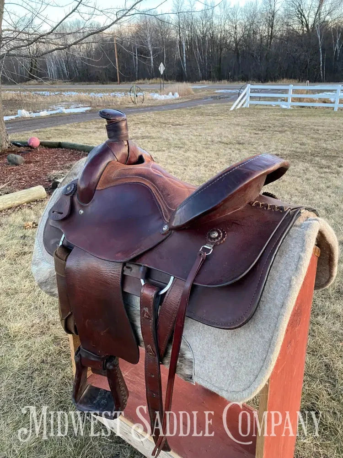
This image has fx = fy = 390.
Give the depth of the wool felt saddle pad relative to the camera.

88.9 centimeters

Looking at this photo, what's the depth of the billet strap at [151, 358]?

101.1 centimeters

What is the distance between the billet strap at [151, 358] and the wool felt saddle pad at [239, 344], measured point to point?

25.0 centimeters

